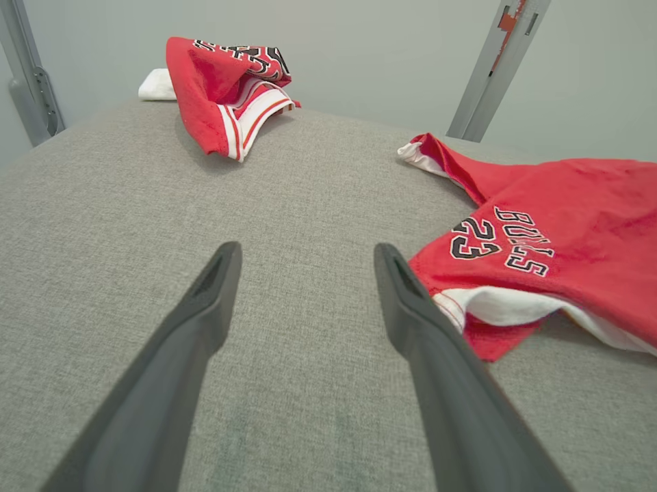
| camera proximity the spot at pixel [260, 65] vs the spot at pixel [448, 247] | The spot at pixel [448, 247]. |
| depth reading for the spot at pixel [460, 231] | 22.8 cm. |
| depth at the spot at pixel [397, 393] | 17.2 cm. |
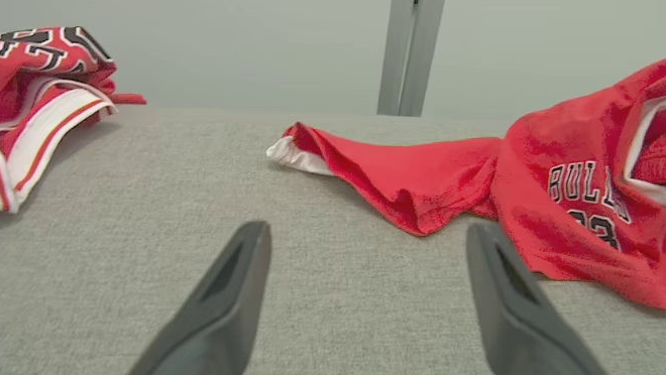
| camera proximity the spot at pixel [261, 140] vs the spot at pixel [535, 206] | The spot at pixel [535, 206]. |
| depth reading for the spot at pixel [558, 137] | 29.9 cm. |
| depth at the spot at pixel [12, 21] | 68.5 cm. |
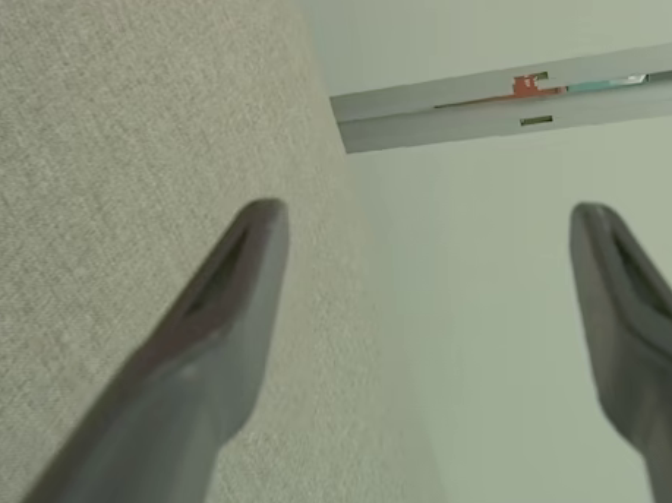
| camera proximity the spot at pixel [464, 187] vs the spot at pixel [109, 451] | The spot at pixel [109, 451]. |
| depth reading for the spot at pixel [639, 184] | 79.0 cm. |
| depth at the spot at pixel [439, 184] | 83.9 cm. |
